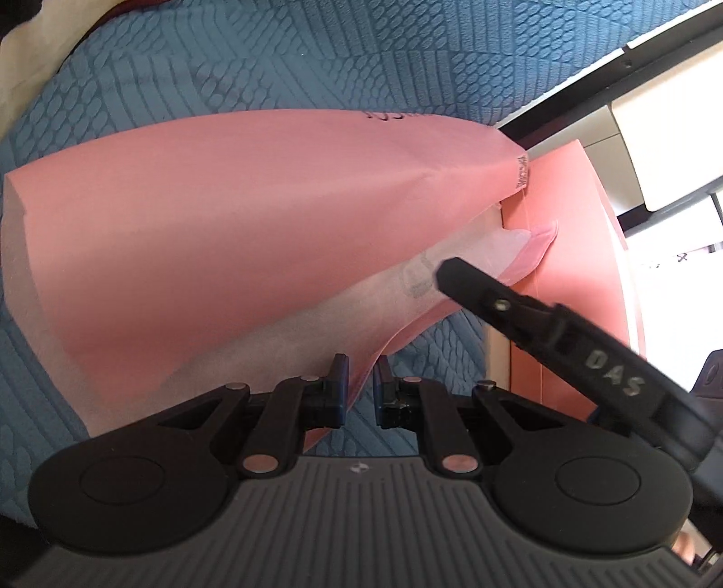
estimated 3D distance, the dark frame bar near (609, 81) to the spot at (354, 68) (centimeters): 28
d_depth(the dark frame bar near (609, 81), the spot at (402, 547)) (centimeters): 21
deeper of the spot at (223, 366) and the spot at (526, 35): spot at (526, 35)
